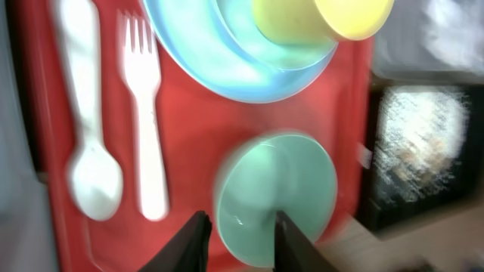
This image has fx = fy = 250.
The sideways correction needed to align the end effector with the white spoon at (87,152) is 11 cm to the left.
To line the gripper up with the blue-green bowl at (287,197), it needs to move 5 cm to the right.
The white spoon at (87,152) lies ahead of the gripper tips, along the gripper axis, by 9 cm.
Counting only the direction the gripper points, the blue-green bowl at (287,197) is ahead of the jaw tips by 13 cm.
